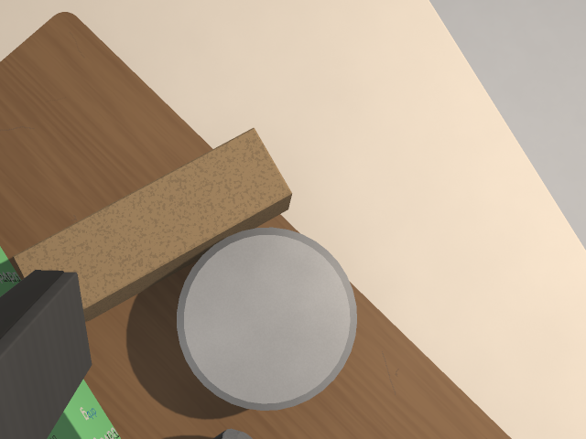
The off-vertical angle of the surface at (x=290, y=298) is 90°.
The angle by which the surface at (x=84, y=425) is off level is 90°.
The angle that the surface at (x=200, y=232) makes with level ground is 0°.
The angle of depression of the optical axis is 82°.
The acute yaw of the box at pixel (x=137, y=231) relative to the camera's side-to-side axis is 30°.
